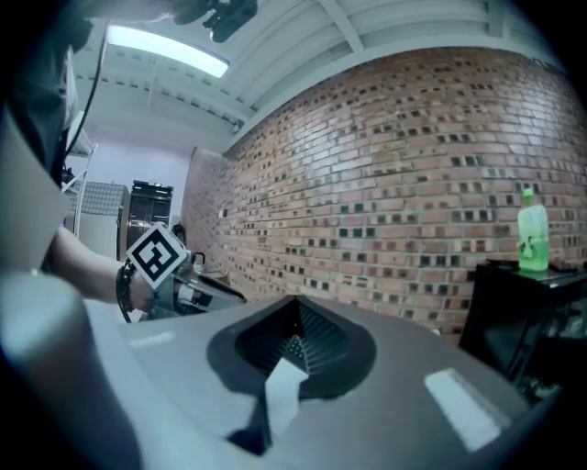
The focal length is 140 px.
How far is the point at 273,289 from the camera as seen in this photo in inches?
38.77

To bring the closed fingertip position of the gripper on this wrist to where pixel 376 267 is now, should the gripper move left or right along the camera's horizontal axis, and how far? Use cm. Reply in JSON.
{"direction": "right", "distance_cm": 37.9}

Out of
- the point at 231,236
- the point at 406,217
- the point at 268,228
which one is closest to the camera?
the point at 406,217

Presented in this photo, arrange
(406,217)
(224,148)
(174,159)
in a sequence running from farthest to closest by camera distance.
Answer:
(174,159), (224,148), (406,217)

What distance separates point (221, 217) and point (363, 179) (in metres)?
1.75

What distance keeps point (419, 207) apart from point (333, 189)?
43.9cm

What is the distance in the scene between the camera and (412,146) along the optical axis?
47.8 cm

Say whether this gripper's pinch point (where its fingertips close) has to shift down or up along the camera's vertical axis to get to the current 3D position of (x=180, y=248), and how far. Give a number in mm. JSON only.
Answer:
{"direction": "up", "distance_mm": 28}

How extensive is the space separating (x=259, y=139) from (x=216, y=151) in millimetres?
1264

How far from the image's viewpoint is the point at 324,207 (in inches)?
30.44

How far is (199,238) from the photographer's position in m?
2.50

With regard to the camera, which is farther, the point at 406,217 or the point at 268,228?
the point at 268,228

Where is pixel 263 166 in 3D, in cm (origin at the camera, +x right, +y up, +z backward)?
(-29.5, 58.3, -119.7)

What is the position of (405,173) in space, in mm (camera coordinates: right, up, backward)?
(502, 258, -506)

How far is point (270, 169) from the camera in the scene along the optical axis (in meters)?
1.13

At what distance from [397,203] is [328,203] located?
1.156ft

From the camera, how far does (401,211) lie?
1.703 feet

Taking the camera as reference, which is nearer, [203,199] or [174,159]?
[203,199]

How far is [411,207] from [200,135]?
259.4cm

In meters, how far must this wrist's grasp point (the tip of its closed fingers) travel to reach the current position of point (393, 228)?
0.62

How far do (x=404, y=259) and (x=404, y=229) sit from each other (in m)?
0.13

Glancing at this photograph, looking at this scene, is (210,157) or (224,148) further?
(210,157)

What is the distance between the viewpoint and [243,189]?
1.40 m

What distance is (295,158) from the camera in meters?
0.95

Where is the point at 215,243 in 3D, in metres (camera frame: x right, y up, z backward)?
(-1.173, -0.204, -1.845)

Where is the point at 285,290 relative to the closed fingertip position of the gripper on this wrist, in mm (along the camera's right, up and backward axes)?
(-61, -367, -801)

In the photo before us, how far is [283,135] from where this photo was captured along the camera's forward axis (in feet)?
3.48
